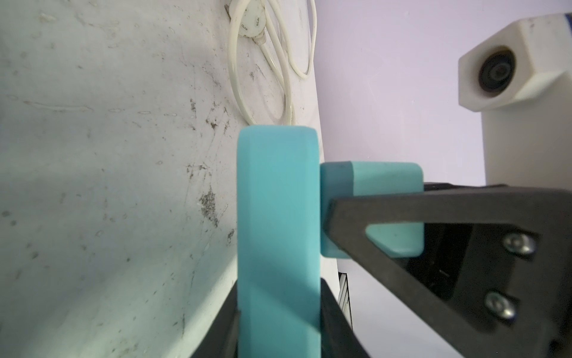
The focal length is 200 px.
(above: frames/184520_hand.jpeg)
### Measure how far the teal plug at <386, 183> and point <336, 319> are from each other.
Around 0.054 metres

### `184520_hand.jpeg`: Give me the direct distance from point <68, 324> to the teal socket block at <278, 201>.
Around 0.103 metres

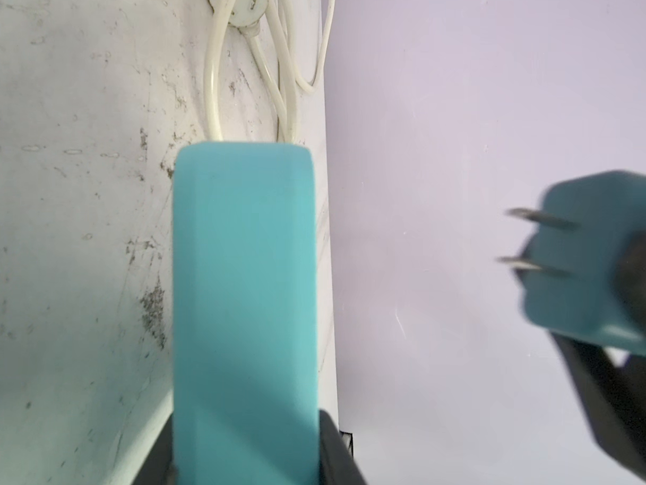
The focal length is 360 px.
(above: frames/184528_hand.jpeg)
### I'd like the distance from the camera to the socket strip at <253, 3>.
Around 0.195 metres

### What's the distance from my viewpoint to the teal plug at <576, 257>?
Around 0.114 metres

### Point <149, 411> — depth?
Around 0.146 metres

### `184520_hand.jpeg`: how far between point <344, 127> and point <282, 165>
Around 0.468 metres

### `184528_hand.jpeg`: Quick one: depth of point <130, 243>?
Around 0.134 metres

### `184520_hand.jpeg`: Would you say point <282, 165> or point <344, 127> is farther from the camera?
Point <344, 127>

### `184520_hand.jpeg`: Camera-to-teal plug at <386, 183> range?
Around 0.087 metres

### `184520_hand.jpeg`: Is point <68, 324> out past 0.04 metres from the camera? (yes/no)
Yes

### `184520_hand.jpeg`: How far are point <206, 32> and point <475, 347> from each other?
Around 0.229 metres

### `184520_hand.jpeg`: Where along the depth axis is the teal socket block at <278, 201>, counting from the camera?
Around 0.071 metres

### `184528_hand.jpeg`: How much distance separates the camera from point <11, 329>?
Around 0.088 metres

